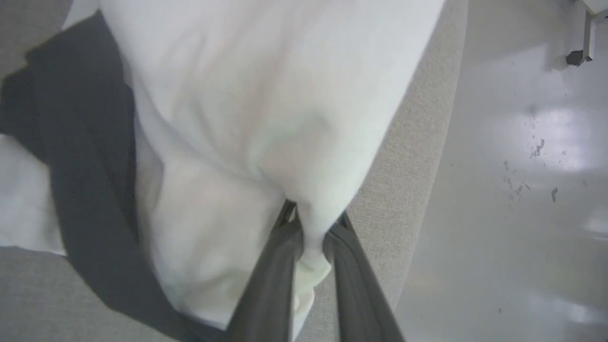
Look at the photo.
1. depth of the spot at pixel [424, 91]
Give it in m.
0.200 meters
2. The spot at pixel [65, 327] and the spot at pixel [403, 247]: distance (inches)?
9.5 inches
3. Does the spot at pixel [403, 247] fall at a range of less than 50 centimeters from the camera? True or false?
true
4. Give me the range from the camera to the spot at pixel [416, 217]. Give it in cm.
20.4 centimeters
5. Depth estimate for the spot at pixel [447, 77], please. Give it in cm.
20.9 centimeters
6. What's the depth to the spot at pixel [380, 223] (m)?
0.194 meters
